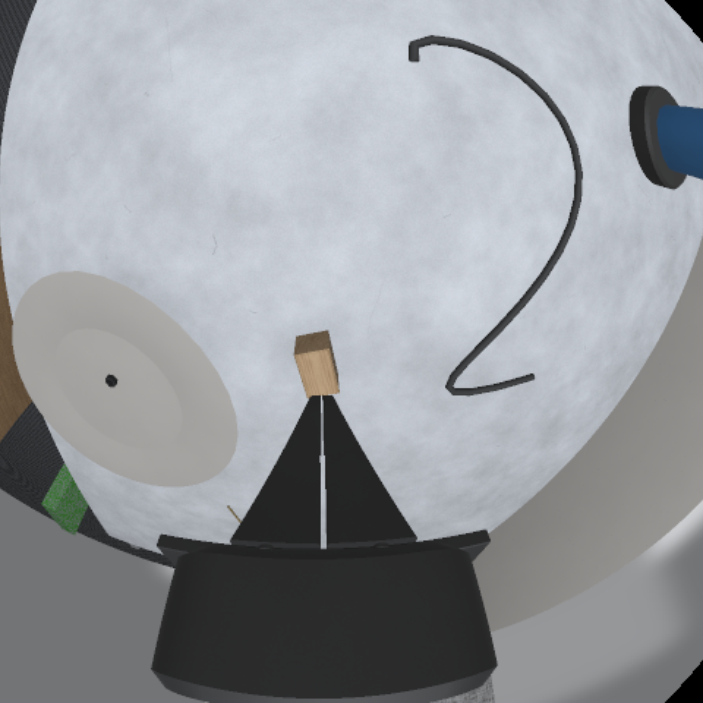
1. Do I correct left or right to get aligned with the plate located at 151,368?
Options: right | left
left
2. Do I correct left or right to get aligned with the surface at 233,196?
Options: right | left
left
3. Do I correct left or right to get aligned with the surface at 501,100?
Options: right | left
right
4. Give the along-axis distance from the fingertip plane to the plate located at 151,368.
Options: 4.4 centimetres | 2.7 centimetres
4.4 centimetres
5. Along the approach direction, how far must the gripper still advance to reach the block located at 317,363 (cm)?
2.2 centimetres
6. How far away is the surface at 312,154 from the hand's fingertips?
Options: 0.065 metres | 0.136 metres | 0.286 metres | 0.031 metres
0.136 metres
